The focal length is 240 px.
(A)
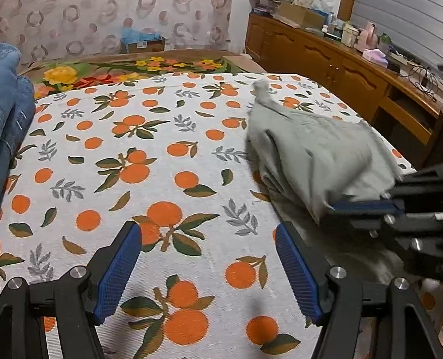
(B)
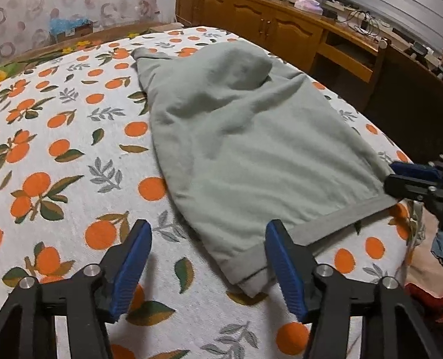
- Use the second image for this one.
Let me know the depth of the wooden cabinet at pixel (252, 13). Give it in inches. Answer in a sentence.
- The wooden cabinet at pixel (252, 13) has a depth from the camera of 49.5 inches.
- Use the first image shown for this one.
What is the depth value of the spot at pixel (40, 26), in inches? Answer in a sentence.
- Seen from the camera, the spot at pixel (40, 26) lies at a depth of 44.0 inches.
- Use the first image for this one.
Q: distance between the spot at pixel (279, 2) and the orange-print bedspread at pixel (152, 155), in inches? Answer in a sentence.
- The distance from the spot at pixel (279, 2) to the orange-print bedspread at pixel (152, 155) is 81.4 inches.
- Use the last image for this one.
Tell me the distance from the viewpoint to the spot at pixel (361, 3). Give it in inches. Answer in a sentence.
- The z-distance from the camera to the spot at pixel (361, 3) is 40.6 inches.
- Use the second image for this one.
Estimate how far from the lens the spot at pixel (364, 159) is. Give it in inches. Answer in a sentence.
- Judging by eye, the spot at pixel (364, 159) is 7.4 inches from the camera.
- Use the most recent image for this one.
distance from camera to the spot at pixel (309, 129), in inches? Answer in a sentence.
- From the lens, the spot at pixel (309, 129) is about 8.1 inches away.
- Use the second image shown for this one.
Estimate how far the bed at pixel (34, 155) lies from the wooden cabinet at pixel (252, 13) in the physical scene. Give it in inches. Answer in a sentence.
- The distance separating the wooden cabinet at pixel (252, 13) and the bed at pixel (34, 155) is roughly 61.9 inches.
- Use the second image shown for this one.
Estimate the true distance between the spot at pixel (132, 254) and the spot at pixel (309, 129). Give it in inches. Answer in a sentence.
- Measured in 3D, the distance from the spot at pixel (132, 254) to the spot at pixel (309, 129) is 7.2 inches.
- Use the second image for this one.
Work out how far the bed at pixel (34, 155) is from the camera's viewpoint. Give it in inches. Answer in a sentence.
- The bed at pixel (34, 155) has a depth from the camera of 6.1 inches.
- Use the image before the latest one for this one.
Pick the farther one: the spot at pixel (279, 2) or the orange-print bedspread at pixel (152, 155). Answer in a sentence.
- Given the spot at pixel (279, 2) and the orange-print bedspread at pixel (152, 155), the farther one from the lens is the spot at pixel (279, 2).
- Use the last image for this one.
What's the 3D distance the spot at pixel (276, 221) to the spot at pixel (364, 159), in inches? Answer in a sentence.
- The spot at pixel (276, 221) and the spot at pixel (364, 159) are 5.2 inches apart.
